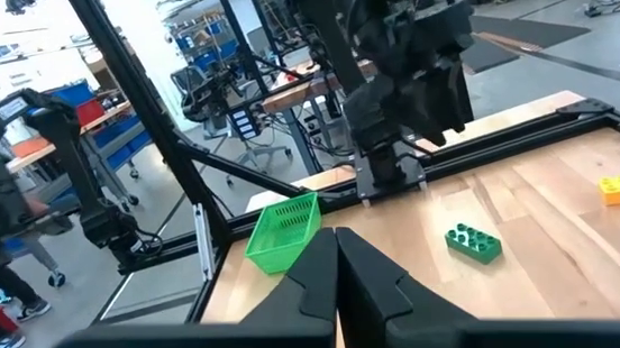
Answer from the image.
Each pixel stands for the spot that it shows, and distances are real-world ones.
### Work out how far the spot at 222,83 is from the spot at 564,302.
1992mm

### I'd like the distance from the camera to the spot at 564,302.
373mm

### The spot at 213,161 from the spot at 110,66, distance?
235mm

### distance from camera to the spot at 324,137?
2805mm

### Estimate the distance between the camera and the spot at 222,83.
2092mm

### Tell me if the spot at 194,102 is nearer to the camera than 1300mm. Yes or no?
No

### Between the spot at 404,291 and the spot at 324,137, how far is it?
2757mm

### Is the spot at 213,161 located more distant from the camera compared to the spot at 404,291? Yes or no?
Yes

